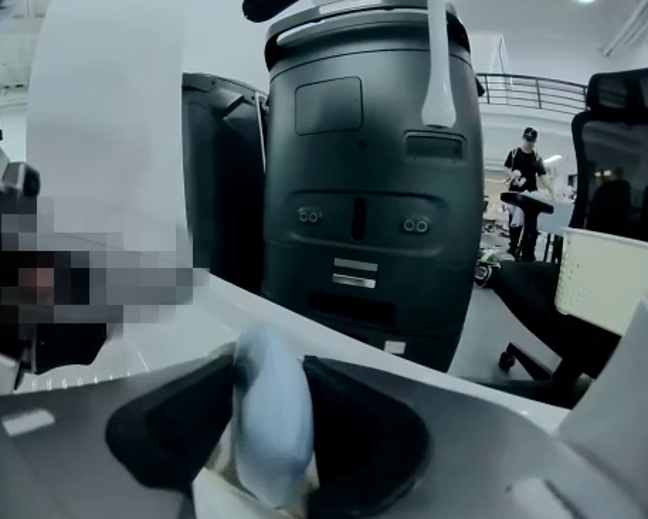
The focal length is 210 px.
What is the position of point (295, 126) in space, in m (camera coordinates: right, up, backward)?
(-0.055, 0.308, -0.444)

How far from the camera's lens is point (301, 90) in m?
0.41

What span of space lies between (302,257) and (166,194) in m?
0.33

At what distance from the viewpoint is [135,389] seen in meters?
0.04

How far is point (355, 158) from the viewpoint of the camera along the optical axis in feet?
1.39

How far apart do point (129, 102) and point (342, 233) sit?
45.7 cm

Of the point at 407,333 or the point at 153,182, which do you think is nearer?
the point at 153,182

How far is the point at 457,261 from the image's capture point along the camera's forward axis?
1.425 feet

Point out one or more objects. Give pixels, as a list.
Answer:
- soap [271,424]

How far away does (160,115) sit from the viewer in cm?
22.7

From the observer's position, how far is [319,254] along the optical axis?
1.643 ft

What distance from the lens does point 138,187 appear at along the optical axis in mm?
232

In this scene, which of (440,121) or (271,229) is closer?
(440,121)

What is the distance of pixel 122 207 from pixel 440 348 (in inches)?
27.94

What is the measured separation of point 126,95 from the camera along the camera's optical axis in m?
0.17

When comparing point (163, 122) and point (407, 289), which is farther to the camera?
point (407, 289)

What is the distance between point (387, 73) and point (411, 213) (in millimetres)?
292

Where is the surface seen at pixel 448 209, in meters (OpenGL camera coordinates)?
(0.251, 0.096, -0.408)
